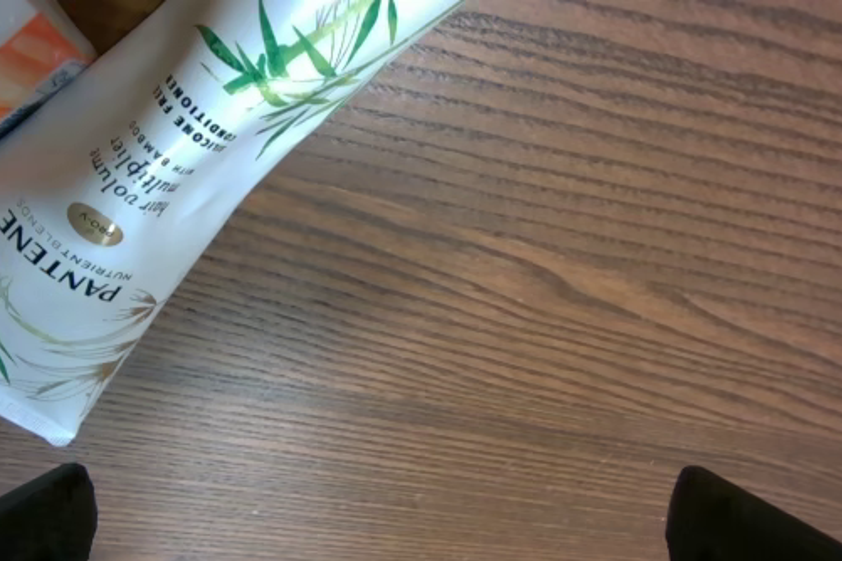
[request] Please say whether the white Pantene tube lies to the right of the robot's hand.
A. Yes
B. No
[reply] B
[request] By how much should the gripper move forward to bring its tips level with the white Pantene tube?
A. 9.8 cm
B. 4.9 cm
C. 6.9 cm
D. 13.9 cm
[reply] B
